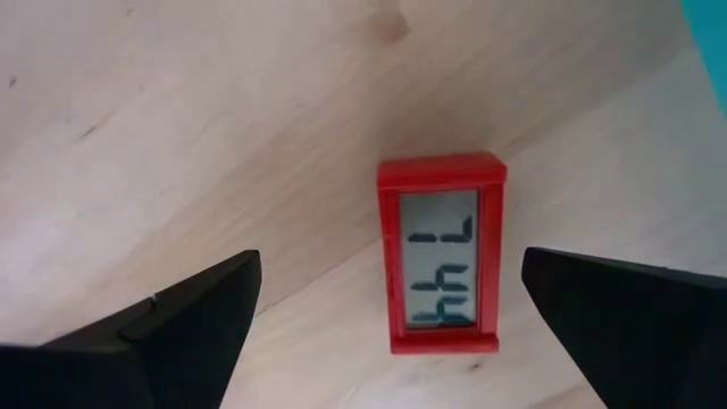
Find the real distance, not the image one, between the grey display at 440,256 and the spot at 170,175. 8.8 cm
Checking: how far is the spot at 456,135 from my camera right now? 10.8 cm
Depth of the grey display at 440,256 from the viewer? 11.1 cm
the spot at 498,241 or the spot at 207,302 nearer to camera the spot at 207,302
How far is the spot at 105,349 from where the picture was taken? 5.4 cm
Guess how far the spot at 170,175 is from the lens. 11.7 cm
What's the camera depth reading for the spot at 389,33? 9.9 cm
How far back from the lens is the spot at 113,80? 10.7 cm
